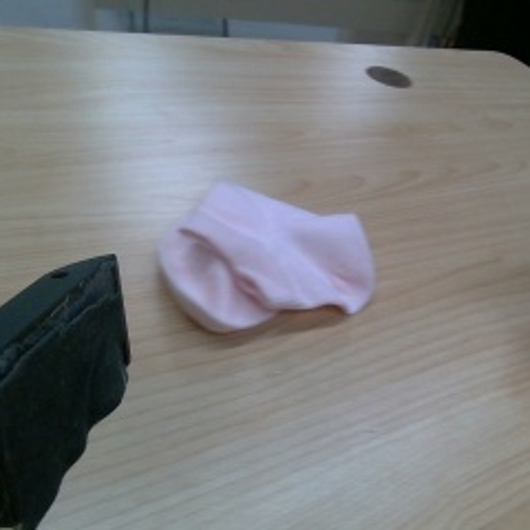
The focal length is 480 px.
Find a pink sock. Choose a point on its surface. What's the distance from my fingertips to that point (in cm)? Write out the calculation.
Where the fingertips would meet: pixel (354, 297), depth ≈ 11.4 cm
Pink sock: pixel (259, 259), depth ≈ 22.3 cm
Forward = object depth − fingertip depth = 22.3 − 11.4 = 10.9 cm
Right of the fingertips ≈ -3.5 cm
Down from the fingertips ≈ -1.0 cm
Distance = √(forward² + right² + down²) = √(10.9² + (-3.5)² + (-1.0)²) = 11.5 cm
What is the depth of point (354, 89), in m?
0.444
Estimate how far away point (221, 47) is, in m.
0.453
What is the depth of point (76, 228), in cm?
23.8
